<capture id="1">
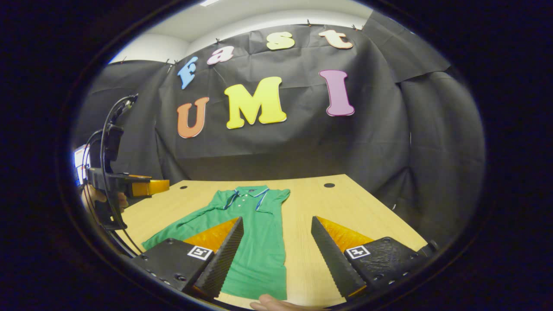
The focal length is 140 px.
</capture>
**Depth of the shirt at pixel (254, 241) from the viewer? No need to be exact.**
About 31 centimetres

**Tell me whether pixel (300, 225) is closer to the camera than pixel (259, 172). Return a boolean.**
True

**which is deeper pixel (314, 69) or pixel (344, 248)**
Pixel (314, 69)

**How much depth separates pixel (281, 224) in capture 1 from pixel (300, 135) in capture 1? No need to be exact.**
About 31 centimetres

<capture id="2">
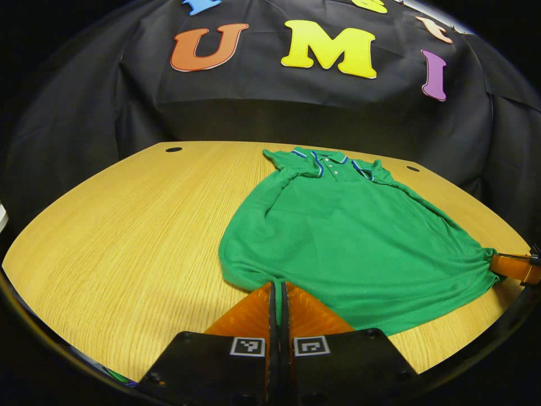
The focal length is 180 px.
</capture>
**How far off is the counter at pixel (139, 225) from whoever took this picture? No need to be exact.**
About 20 centimetres

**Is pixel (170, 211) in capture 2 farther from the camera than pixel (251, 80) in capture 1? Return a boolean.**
False

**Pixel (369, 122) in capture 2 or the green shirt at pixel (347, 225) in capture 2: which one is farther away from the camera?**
Pixel (369, 122) in capture 2

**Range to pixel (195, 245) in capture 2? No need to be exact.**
About 19 centimetres

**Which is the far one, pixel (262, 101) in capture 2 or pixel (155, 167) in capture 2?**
Pixel (262, 101) in capture 2

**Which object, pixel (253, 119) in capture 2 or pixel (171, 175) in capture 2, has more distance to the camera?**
Pixel (253, 119) in capture 2

